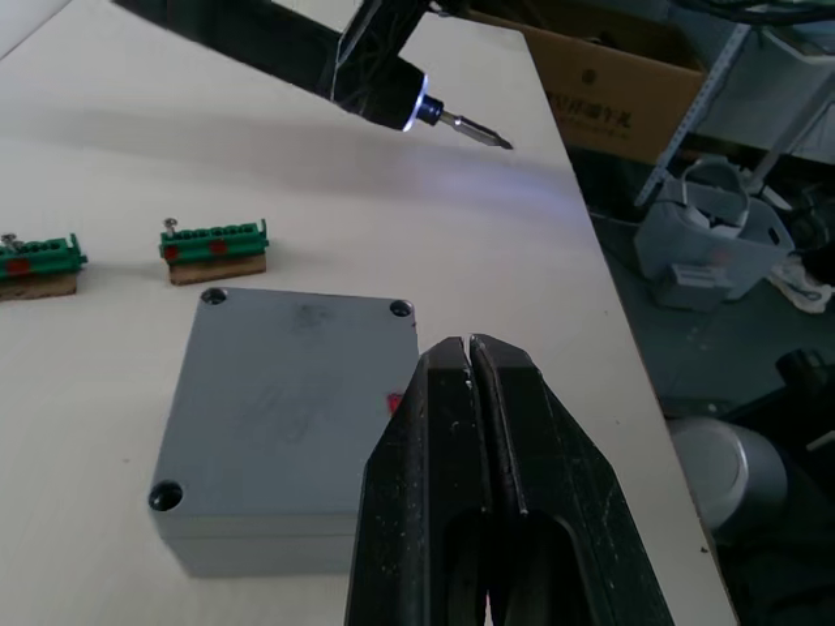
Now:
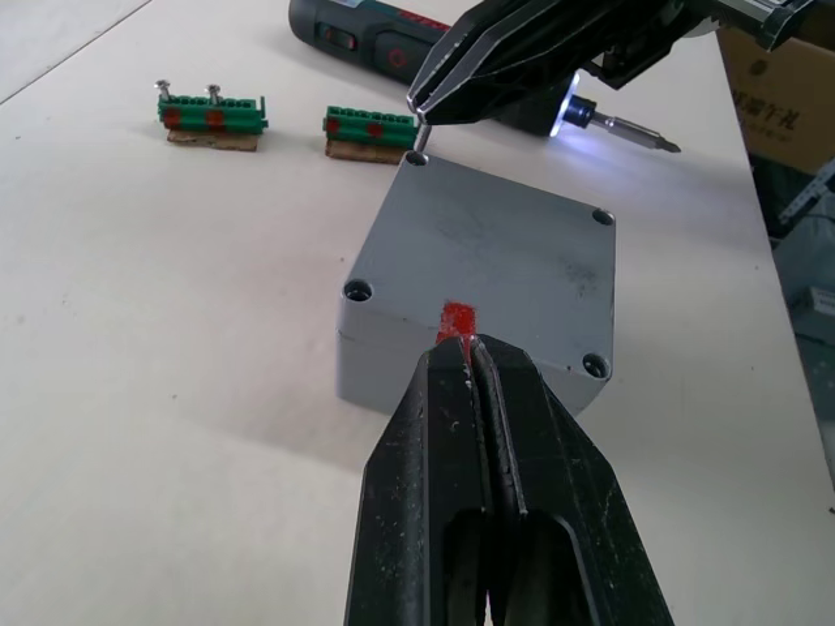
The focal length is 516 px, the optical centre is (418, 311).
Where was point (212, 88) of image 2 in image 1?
[6, 237]
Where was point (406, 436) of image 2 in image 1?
on the gripper
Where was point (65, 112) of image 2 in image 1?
out of view
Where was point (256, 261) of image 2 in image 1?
[93, 436]
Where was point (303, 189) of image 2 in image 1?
[141, 330]
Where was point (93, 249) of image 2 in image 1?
out of view
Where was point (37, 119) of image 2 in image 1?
out of view
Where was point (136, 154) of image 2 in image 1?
out of view
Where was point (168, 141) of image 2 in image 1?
out of view
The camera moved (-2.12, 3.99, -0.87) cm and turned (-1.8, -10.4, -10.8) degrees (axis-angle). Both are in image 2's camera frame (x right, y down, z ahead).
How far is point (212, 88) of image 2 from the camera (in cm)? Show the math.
Same point in image 1: (6, 237)
Lens distortion: small
Without the rotation = (6, 237) rotated by (1.8, 10.4, 10.8) degrees = (158, 170)
Disparity in y = 170 − 88 = 82 px
Pixels from centre = 170 − 311 = -141 px
Depth = (focal length × move down − pixels from centre × move ahead) ÷ disparity = (516 × 3.99 − (-141) × (-0.87)) ÷ 82 = (2058.84 − 122.67) ÷ 82 = 1936.17 ÷ 82 = 23.6 cm
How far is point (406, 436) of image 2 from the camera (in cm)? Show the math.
Same point in image 1: it moves with the camera, so can't triangulate
Estimated depth ≈ 6.7 cm
